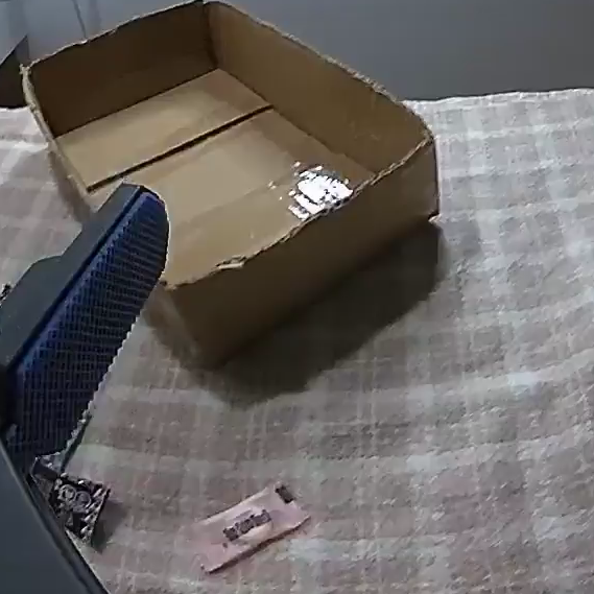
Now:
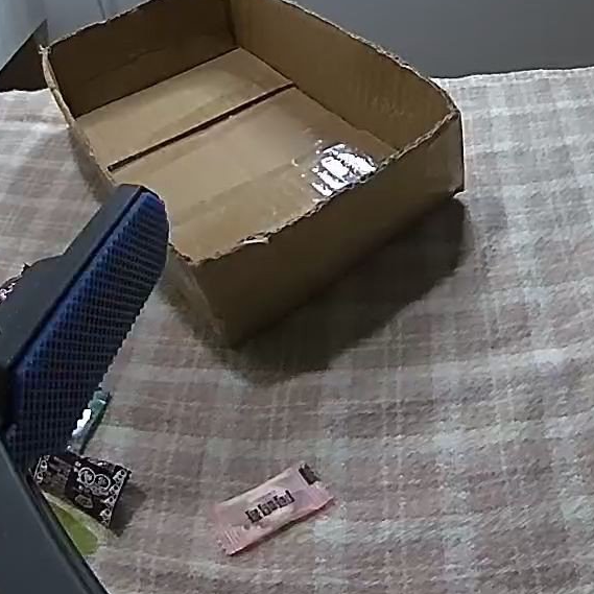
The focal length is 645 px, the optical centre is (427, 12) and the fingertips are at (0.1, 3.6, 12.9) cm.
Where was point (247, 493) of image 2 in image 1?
[225, 512]
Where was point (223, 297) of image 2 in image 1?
[201, 319]
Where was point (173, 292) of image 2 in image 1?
[153, 314]
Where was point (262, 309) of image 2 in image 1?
[240, 331]
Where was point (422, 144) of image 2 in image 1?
[398, 168]
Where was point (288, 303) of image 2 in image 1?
[266, 324]
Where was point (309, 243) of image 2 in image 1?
[286, 267]
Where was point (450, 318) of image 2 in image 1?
[424, 342]
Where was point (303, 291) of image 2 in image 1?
[280, 314]
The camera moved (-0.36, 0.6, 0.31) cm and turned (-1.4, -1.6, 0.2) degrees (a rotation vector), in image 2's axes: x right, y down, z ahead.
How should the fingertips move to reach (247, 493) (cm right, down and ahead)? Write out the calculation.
In image 1: (225, 512)
Lens distortion: too large to triangulate
Depth ≈ 19.5 cm
Right of the camera ≈ -7.1 cm
Down from the camera ≈ 19.1 cm
Offset = (right, down, depth) - fingertips = (-7.1, 19.1, 19.5) - (0.1, 3.6, 12.9) = (-7.2, 15.5, 6.6) cm
If I closed now, would that point be between the fingertips? no
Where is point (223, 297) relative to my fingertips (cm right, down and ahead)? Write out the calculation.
In image 1: (201, 319)
Lens distortion: too large to triangulate
Depth ≈ 24.9 cm
Right of the camera ≈ -8.8 cm
Down from the camera ≈ 12.3 cm
Offset = (right, down, depth) - fingertips = (-8.8, 12.3, 24.9) - (0.1, 3.6, 12.9) = (-8.9, 8.7, 12.0) cm
If I closed now, would that point be between the fingertips? no
